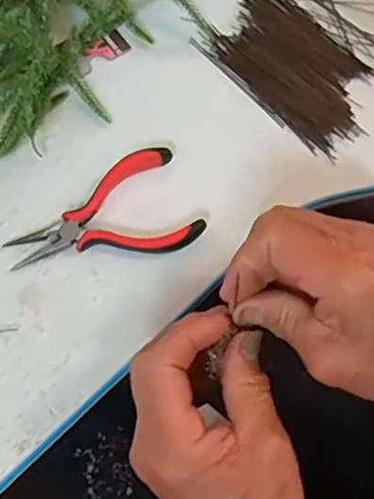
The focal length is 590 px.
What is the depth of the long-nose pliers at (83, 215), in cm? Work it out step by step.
Edge pixels: (3, 244), (171, 160)
Real span across the line of sight ≈ 12.5 cm
Apparent span = √((171 − 3)² + (244 − 160)²) = 188 px
Distance = focal length × real span / apparent span = 590 × 12.5 / 188 = 39.2 cm
